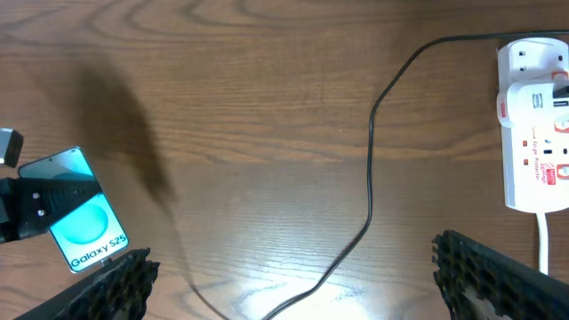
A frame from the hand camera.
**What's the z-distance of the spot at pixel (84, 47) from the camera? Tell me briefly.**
The depth is 511 mm.

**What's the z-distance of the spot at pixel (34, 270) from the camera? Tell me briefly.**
The depth is 528 mm.

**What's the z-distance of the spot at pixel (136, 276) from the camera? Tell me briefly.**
The depth is 84 mm.

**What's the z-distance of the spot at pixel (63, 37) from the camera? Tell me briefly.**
The depth is 522 mm.

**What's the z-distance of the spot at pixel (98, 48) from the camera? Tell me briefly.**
The depth is 504 mm.

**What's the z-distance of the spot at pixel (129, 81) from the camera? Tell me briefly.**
The depth is 489 mm.

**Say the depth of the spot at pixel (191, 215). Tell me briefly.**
Depth: 460 mm.

